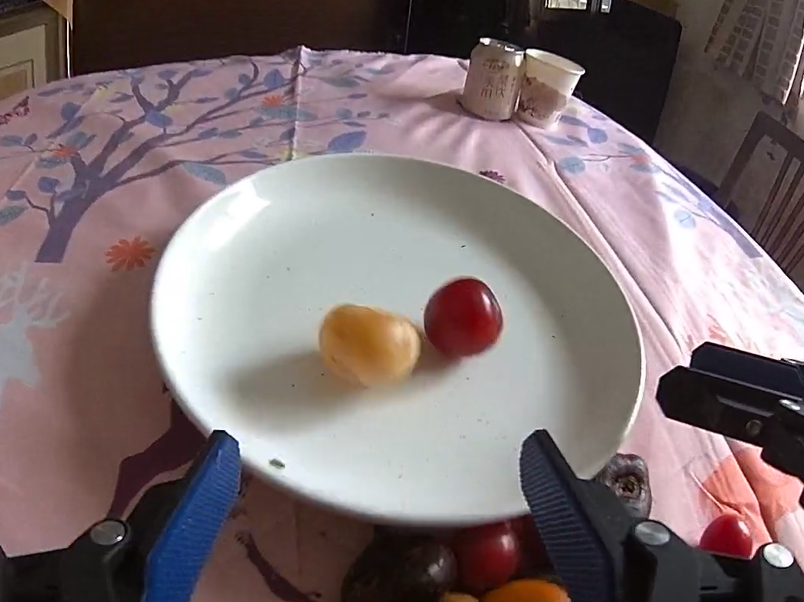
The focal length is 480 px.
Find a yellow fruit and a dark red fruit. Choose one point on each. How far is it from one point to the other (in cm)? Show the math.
Yellow fruit: pixel (366, 344), depth ≈ 19.5 cm
Dark red fruit: pixel (461, 314), depth ≈ 21.8 cm
Difference across the image ≈ 4.5 cm
Depth difference = 21.8 - 19.5 = 2.3 cm
Straight-line distance = √(difference across the image² + depth difference²) = √(4.5² + 2.3²) = 5.1 cm
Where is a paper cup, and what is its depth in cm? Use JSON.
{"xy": [550, 77], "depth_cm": 47.1}
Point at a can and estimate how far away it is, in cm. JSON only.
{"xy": [494, 70], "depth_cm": 46.9}
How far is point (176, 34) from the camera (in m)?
0.94
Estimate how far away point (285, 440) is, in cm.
18.8
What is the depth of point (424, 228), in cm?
31.7
